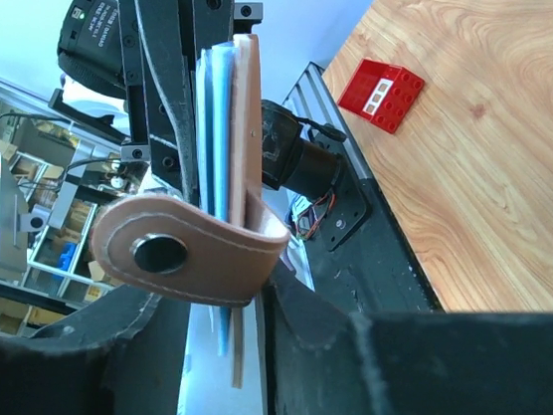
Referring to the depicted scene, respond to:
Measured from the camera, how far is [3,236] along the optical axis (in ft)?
2.206

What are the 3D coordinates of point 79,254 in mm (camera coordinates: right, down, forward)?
(-1984, 470, 4126)

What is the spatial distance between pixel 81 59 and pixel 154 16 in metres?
0.111

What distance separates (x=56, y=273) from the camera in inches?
159.50

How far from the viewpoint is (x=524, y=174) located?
1.044 ft

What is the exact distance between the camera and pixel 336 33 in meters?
0.721

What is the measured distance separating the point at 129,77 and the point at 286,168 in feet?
0.891

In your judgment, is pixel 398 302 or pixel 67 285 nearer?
pixel 398 302

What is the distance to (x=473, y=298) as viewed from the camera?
0.316 metres

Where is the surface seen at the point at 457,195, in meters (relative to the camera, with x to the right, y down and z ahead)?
(0.148, -0.010, 0.365)

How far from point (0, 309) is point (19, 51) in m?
4.256

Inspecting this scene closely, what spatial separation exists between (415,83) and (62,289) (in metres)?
4.381

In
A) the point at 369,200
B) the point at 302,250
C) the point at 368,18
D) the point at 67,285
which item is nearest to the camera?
the point at 369,200

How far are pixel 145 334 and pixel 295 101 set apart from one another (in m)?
0.701

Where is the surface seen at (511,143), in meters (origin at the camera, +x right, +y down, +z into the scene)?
(0.177, -0.048, 0.337)

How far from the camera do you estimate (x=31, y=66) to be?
0.696 meters

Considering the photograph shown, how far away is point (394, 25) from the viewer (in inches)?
22.01

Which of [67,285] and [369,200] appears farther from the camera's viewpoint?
[67,285]

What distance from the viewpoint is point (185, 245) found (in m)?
0.084

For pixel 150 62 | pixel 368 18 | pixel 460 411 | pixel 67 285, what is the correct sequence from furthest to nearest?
1. pixel 67 285
2. pixel 368 18
3. pixel 150 62
4. pixel 460 411

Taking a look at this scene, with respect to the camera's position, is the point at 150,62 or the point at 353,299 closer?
the point at 150,62

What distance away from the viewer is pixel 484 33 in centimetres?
40.8

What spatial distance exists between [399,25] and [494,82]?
0.706 feet
